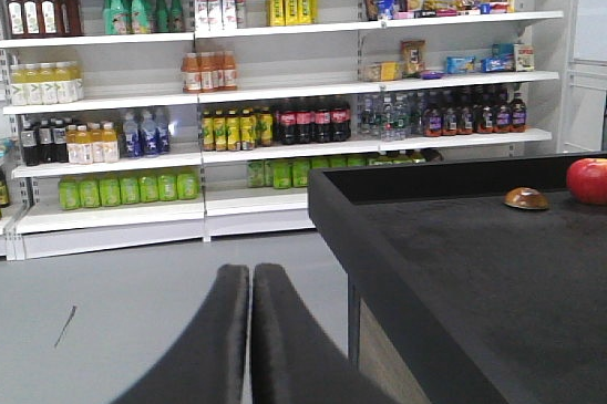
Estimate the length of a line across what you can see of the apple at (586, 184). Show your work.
Real size ≈ 8.7 cm
Endpoints: (586, 157), (586, 204)
Apparent size = 204 − 157 = 47 px
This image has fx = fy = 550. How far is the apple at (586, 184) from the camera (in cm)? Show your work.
Depth = focal length × real size ÷ apparent size = 550 × 8.7 ÷ 47 = 101.8 cm
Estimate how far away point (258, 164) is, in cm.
294.1
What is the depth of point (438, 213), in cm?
102.0
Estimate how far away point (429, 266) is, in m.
0.800
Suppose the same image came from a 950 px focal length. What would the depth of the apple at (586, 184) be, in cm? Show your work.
Depth = focal length × real size ÷ apparent size = 950 × 8.7 ÷ 47 = 175.9 cm
